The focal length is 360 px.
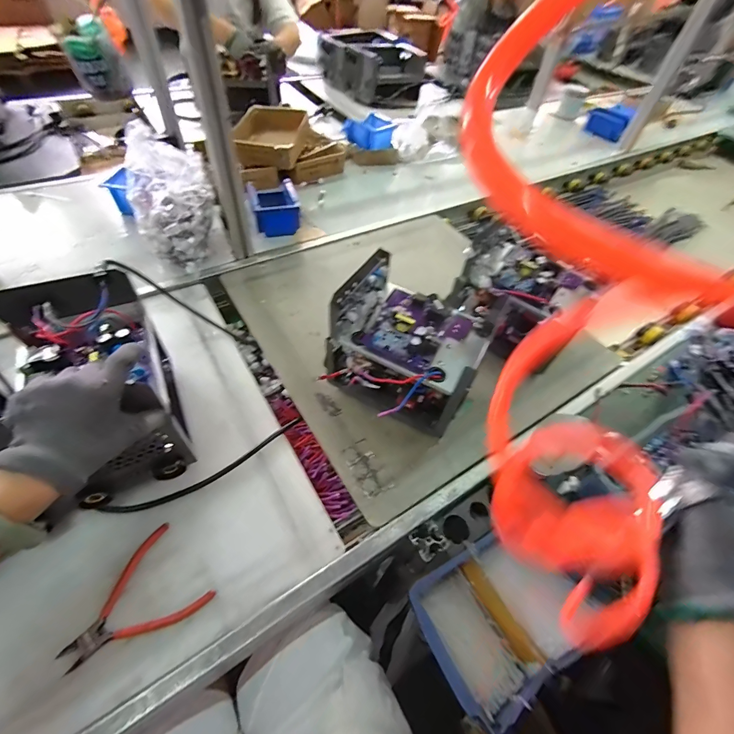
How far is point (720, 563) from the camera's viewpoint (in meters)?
0.312

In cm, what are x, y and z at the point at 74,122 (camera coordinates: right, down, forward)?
(-106.5, -88.9, 131.9)

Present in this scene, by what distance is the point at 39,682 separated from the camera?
1.215ft

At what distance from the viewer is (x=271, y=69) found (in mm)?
1218

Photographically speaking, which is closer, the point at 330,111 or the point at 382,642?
the point at 382,642

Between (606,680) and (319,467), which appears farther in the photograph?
(606,680)

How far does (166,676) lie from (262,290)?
2.030ft

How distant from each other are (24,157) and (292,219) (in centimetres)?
88.2

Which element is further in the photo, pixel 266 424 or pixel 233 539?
pixel 266 424

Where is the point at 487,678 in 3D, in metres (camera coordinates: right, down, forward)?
(0.151, 0.389, 0.453)

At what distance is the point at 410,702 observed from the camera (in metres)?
0.746

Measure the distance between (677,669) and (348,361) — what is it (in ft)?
1.543

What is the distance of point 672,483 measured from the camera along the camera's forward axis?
1.165ft

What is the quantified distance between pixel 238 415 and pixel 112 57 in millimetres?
509

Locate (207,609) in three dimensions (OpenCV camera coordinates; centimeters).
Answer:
(-18.4, 27.9, 41.9)

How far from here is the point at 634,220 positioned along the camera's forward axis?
46.95 inches

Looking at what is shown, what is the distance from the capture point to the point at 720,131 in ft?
5.233

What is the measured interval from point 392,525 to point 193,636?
256 mm

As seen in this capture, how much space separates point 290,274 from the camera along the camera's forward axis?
2.609 ft

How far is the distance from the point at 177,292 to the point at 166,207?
163mm

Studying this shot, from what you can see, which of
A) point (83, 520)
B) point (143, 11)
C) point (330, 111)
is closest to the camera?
point (83, 520)

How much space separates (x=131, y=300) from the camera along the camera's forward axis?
1.738 feet

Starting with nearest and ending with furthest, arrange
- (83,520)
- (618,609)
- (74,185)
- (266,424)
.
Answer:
(618,609) → (83,520) → (266,424) → (74,185)
